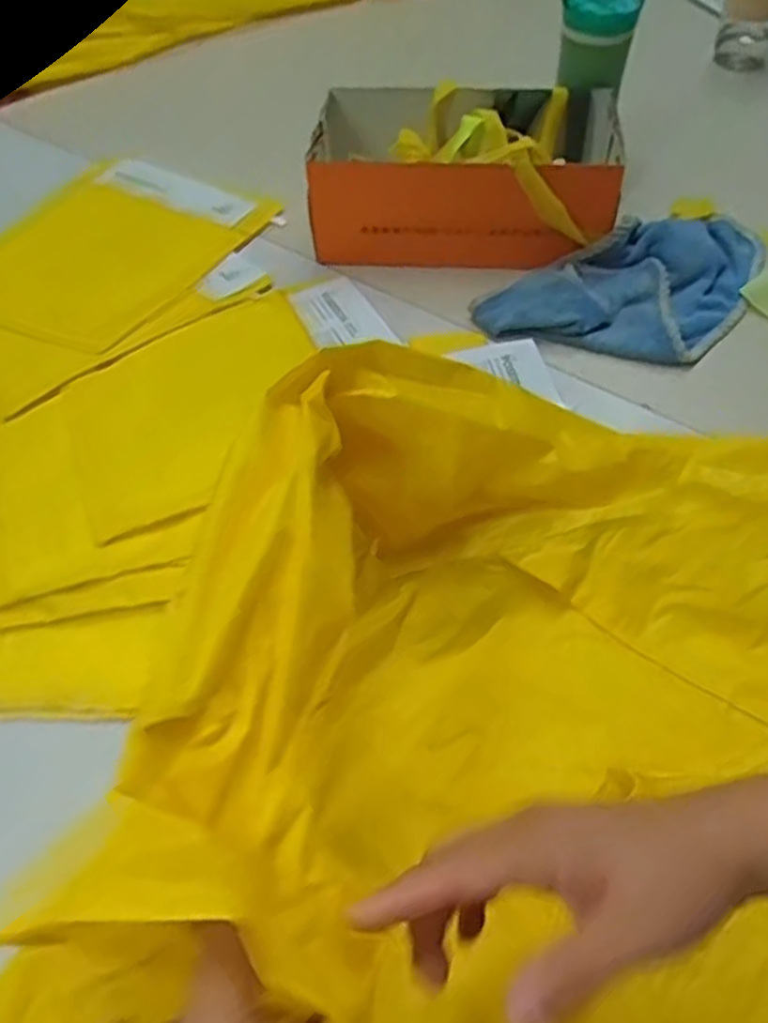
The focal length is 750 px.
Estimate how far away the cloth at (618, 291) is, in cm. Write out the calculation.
Opposite edges: (471, 311), (744, 300)
Real span ≈ 25.5 cm
Apparent span = √((744 - 471)² + (311 - 300)²) = 273 px
Depth = focal length × real span / apparent span = 750 × 25.5 / 273 = 70.1 cm
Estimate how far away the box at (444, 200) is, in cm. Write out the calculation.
Opposite edges: (305, 174), (623, 174)
Real span ≈ 31.9 cm
Apparent span = 623 - 305 = 318 px
Depth = focal length × real span / apparent span = 750 × 31.9 / 318 = 75.2 cm
